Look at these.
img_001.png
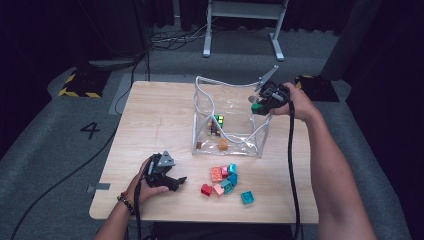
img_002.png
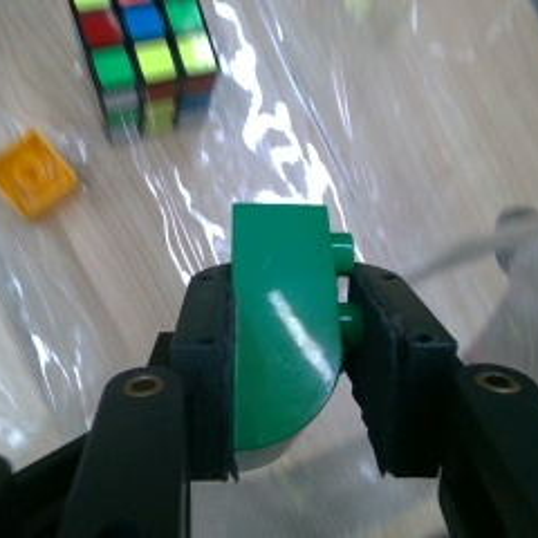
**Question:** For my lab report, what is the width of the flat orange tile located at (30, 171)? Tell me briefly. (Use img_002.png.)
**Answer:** The flat orange tile located at (30, 171): about 3.1 centimetres.

